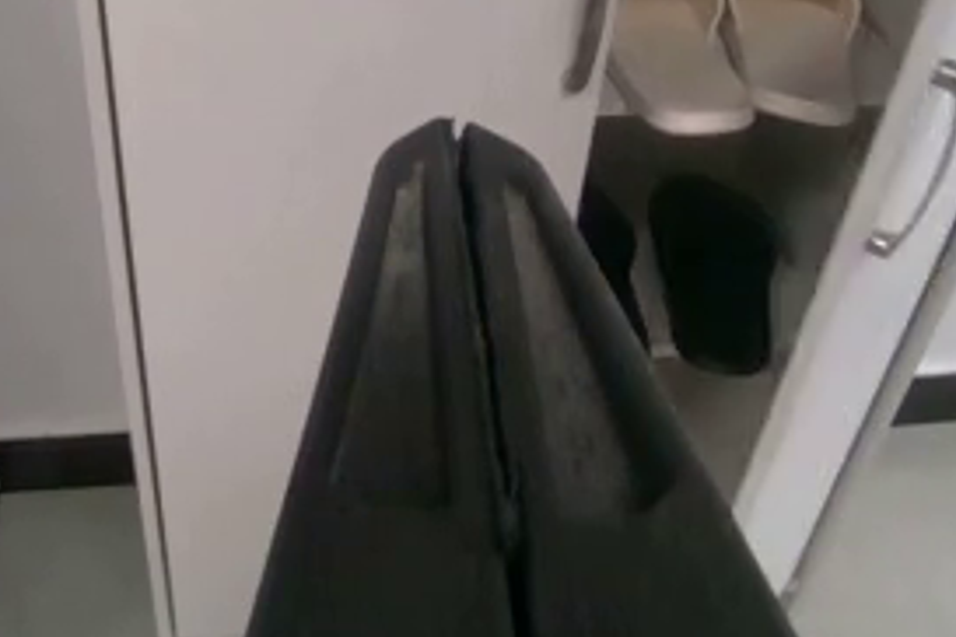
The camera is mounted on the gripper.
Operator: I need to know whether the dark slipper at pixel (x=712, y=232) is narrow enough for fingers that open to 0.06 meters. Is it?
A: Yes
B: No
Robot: B: No
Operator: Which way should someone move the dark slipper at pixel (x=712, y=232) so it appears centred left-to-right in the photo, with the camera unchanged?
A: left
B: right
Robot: A: left
